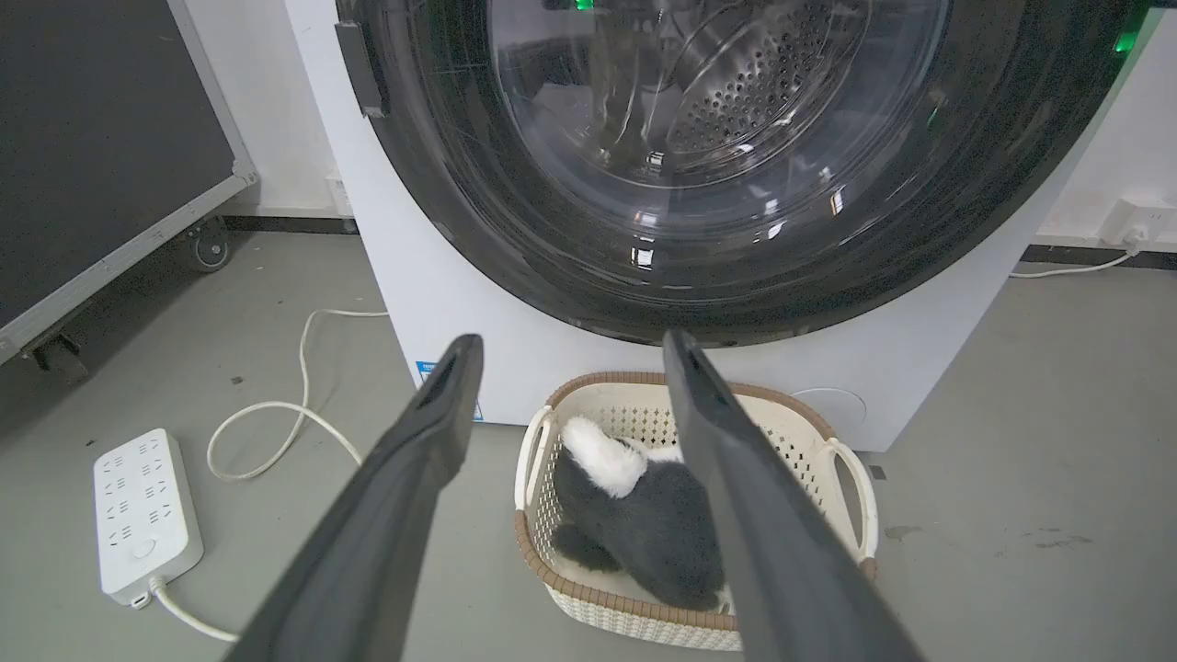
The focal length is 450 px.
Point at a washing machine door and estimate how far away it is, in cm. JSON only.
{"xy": [717, 184], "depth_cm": 40.5}
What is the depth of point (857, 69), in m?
0.34
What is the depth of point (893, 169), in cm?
32.1
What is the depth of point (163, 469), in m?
0.59
